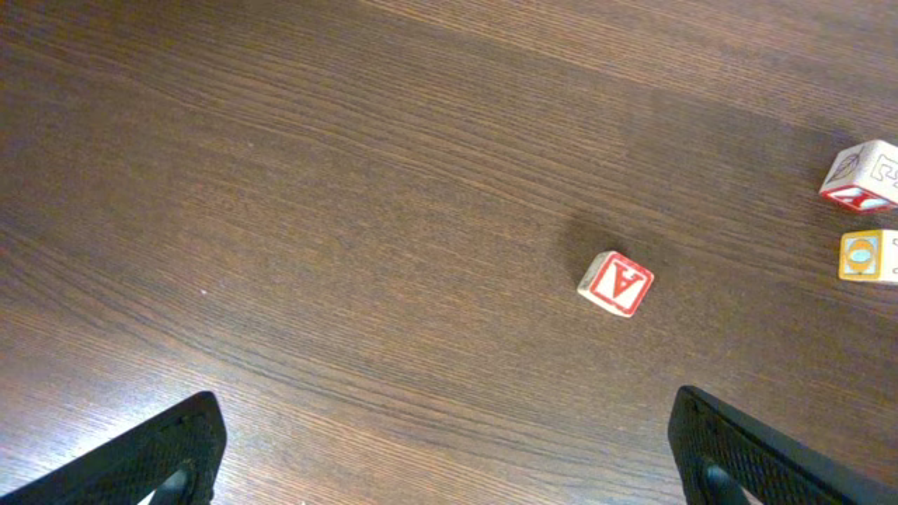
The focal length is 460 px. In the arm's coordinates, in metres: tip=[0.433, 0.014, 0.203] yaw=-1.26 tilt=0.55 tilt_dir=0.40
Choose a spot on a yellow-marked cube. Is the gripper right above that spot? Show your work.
Yellow-marked cube: at (867, 253)
Going straight down, the gripper lands at: (465, 332)
Gap right in the image ~ 0.243 m
Gap up in the image ~ 0.051 m
Image right, in the arm's axes = (cos(yaw), sin(yaw)) = (cos(-1.26), sin(-1.26)) = (0.306, -0.952)
Image up, in the arm's axes = (-sin(yaw), cos(yaw)) = (0.952, 0.306)
Move = gap right * image right + gap up * image up = 0.243 * (0.306, -0.952) + 0.051 * (0.952, 0.306) = (0.123, -0.216) m
New position = tip + move = (0.433, 0.014) + (0.123, -0.216) = (0.556, -0.202) m
Distance to move = sqrt(0.123**2 + (-0.216)**2) = 0.249 m
Lined up (within 0.02 m)? 0.249 >= 0.02, so no
